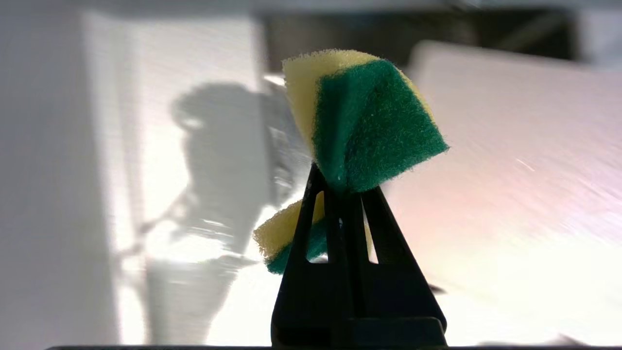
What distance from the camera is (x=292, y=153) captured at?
1.375 feet

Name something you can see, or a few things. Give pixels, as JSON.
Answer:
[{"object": "folded sponge", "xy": [359, 121]}]

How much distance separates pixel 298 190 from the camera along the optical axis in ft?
1.358
